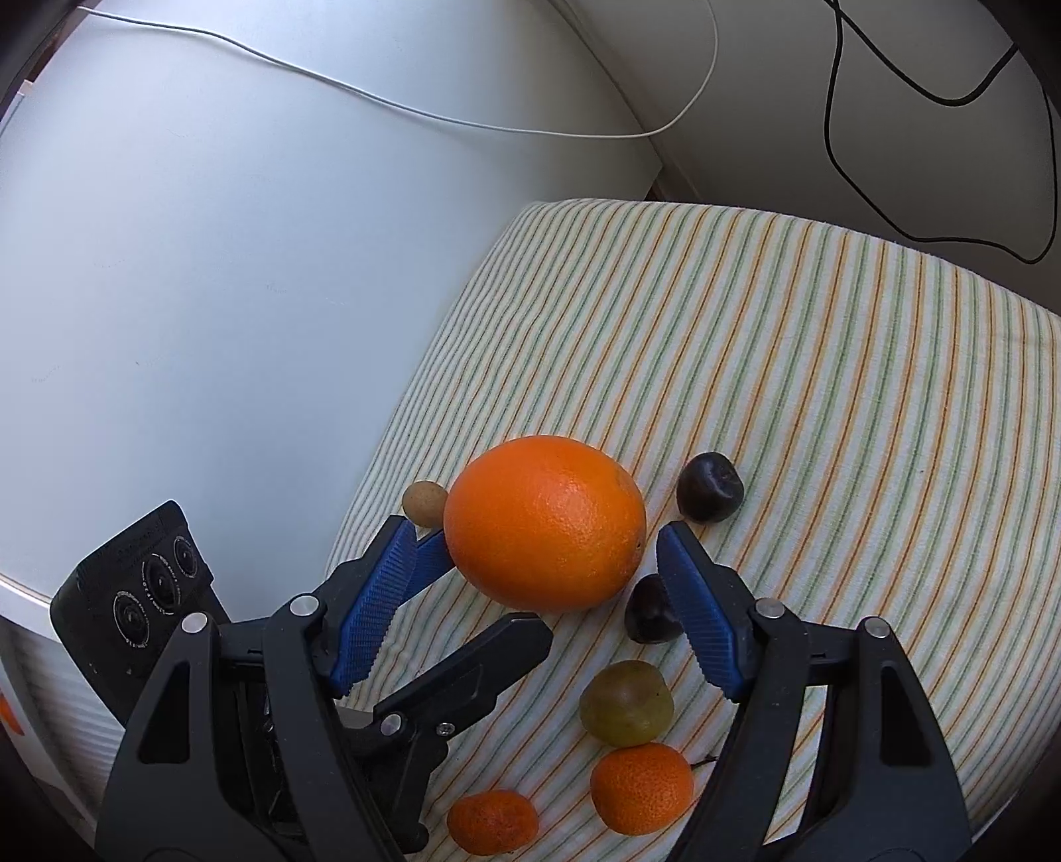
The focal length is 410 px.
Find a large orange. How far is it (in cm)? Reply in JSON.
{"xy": [543, 519], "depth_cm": 11.3}
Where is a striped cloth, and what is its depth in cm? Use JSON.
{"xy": [878, 393], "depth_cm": 10.4}
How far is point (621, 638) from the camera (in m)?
0.14
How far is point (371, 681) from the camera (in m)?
0.20
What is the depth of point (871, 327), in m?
0.11
